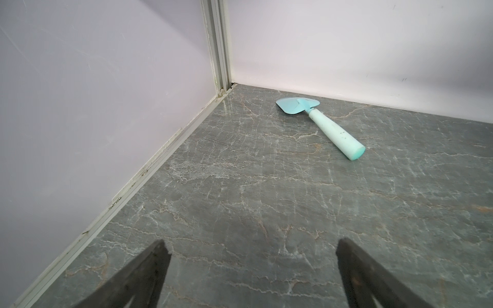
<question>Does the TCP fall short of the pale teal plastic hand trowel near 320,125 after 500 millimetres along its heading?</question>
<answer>Nope</answer>
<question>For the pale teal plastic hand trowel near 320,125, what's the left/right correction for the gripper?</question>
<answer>Right 120 millimetres</answer>
